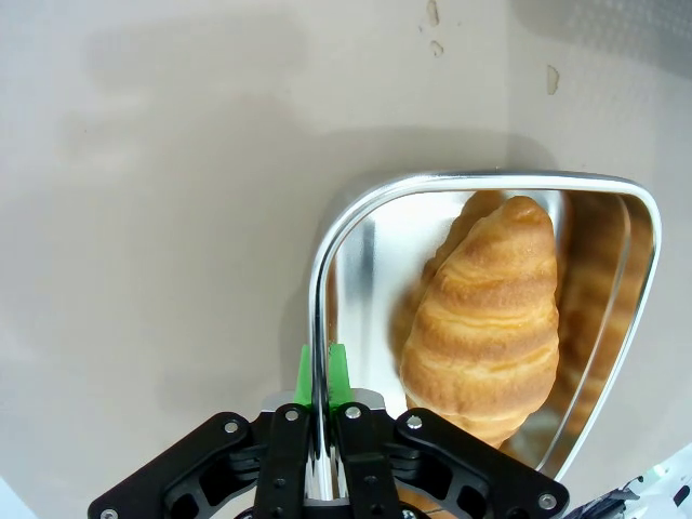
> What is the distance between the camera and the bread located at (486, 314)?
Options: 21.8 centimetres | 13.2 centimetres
13.2 centimetres
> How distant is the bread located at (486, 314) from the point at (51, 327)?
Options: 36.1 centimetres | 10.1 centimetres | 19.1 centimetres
19.1 centimetres
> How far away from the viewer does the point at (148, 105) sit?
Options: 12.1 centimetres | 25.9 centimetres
12.1 centimetres
